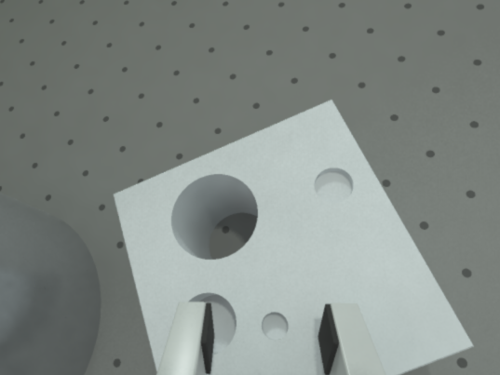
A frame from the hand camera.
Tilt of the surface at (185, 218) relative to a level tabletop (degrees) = 90
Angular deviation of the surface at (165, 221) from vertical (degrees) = 90
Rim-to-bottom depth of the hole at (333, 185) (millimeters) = 3
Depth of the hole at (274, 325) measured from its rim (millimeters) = 4
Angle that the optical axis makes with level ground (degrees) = 66
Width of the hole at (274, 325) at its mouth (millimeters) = 10
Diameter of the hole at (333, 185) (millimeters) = 16
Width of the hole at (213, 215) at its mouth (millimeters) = 39
